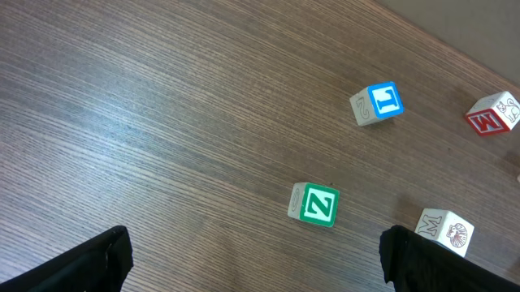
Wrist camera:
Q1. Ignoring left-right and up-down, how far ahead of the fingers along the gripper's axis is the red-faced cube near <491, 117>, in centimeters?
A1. Around 18.3 centimeters.

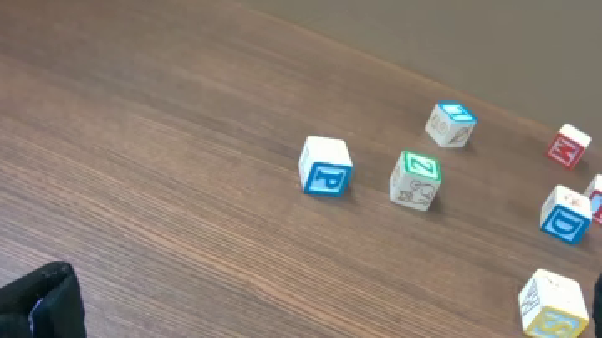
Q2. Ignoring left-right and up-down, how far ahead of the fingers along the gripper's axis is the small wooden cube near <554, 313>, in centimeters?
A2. Around 16.9 centimeters.

